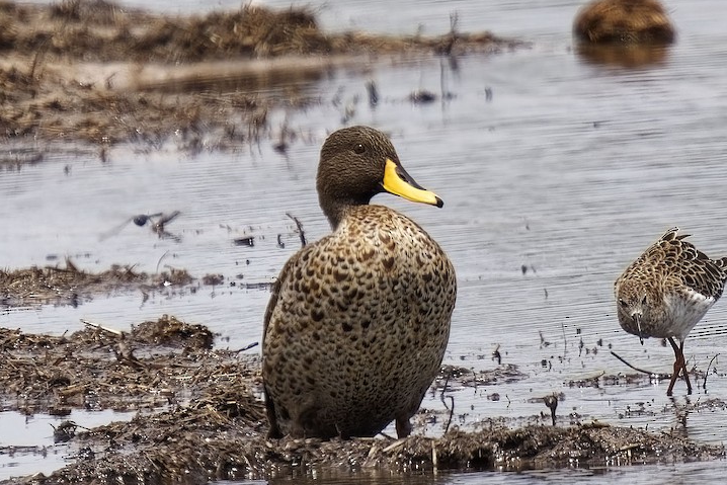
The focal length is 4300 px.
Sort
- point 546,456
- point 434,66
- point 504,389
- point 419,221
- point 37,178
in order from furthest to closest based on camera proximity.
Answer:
point 434,66 → point 37,178 → point 419,221 → point 504,389 → point 546,456

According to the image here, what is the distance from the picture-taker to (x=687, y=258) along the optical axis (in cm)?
2047

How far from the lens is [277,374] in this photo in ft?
56.3

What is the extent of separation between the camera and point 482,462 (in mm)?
16490

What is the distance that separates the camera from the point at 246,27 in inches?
1863

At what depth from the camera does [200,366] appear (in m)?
20.6

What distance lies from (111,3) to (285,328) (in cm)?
3597

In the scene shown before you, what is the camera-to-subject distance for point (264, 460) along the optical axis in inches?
675

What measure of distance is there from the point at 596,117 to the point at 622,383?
1631cm

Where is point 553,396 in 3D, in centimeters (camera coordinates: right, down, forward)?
(78, 63, 1771)

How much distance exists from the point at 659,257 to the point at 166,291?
529 cm

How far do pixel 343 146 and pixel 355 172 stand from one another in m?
0.23

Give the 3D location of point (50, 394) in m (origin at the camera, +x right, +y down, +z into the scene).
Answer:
(-1.47, 0.71, 20.14)

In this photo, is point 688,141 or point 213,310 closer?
point 213,310

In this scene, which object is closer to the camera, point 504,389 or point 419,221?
point 504,389

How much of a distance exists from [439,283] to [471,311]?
6115mm

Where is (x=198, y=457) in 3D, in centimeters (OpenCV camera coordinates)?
(-65, 85, 1705)

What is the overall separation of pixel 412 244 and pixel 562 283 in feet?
24.1

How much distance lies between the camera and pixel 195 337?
71.6 feet

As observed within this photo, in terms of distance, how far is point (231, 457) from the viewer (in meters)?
17.1

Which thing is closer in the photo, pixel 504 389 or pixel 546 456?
pixel 546 456

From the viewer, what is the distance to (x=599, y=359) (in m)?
20.4

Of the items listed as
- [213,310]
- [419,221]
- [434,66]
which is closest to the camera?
[213,310]
